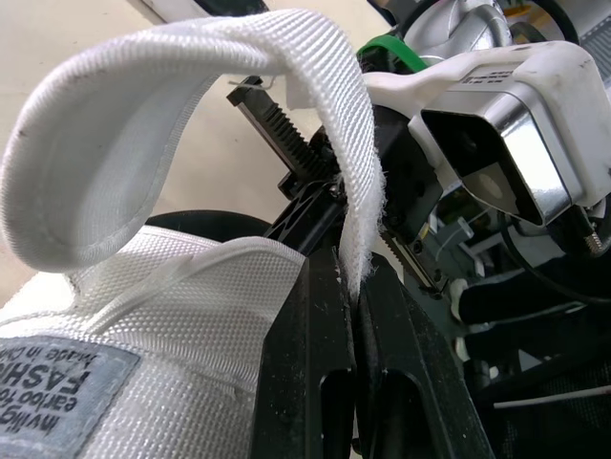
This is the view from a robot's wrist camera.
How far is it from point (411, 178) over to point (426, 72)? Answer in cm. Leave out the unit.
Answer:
3.7
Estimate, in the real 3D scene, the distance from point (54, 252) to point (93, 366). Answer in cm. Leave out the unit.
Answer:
2.4
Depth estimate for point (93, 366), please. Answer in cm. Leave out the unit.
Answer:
7.4
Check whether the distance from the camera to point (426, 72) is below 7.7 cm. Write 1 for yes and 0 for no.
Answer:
0
